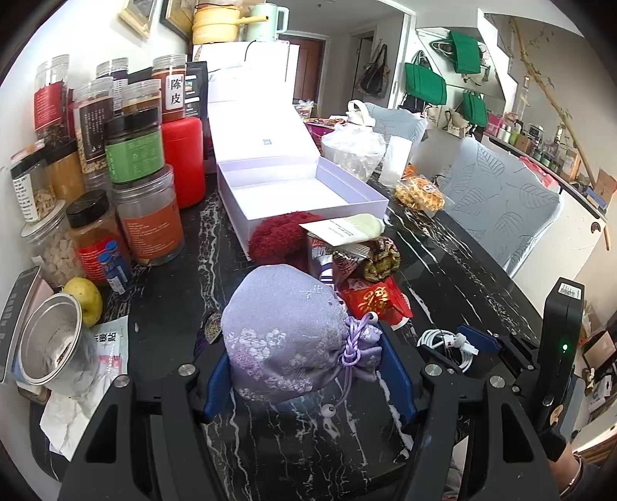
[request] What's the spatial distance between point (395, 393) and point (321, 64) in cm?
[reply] Roughly 428cm in a straight line.
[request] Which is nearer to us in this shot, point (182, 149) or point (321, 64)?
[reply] That would be point (182, 149).
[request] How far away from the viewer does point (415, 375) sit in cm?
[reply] 7cm, roughly.
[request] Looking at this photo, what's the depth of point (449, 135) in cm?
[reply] Around 187cm.
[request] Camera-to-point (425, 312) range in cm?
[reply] It's about 25cm away.
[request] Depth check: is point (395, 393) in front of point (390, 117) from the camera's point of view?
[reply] yes
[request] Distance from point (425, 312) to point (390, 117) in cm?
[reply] Best guess: 92cm.
